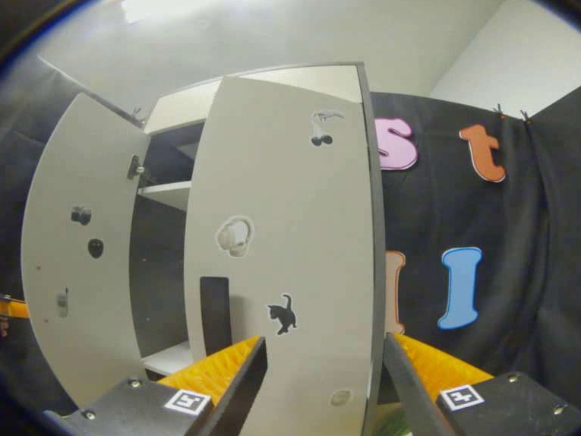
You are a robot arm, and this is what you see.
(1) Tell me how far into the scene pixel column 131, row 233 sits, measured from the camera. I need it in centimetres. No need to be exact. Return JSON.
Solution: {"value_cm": 45}
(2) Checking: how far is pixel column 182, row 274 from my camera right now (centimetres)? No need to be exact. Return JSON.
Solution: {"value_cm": 63}
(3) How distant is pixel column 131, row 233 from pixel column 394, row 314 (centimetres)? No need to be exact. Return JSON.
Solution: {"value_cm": 73}
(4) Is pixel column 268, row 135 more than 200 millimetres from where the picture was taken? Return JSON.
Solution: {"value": true}
